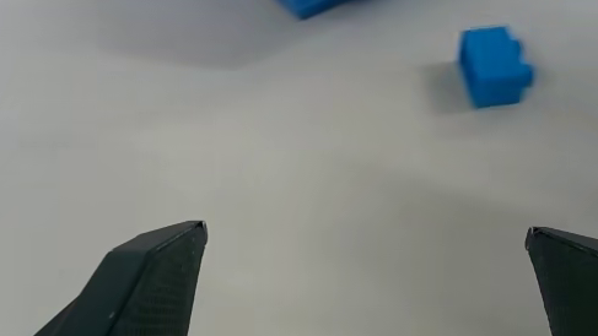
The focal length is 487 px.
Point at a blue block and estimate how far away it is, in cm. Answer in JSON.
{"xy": [495, 67], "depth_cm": 18.9}
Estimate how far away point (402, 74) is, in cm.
20.4
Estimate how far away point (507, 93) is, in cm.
18.9
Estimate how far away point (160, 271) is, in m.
0.076
